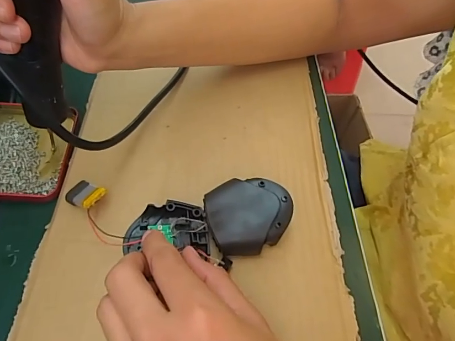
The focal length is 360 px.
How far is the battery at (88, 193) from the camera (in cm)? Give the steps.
Edge pixels: (65, 198), (106, 192)
Physical size ≈ 3.2 cm
Apparent size = √((106 − 65)² + (198 − 192)²) = 41 px
Depth = focal length × physical size / apparent size = 360 × 3.2 / 41 = 28.1 cm
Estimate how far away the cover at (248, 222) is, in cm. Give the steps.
Edge pixels: (204, 210), (293, 210)
Physical size ≈ 6.5 cm
Apparent size = 293 − 204 = 89 px
Depth = focal length × physical size / apparent size = 360 × 6.5 / 89 = 26.3 cm
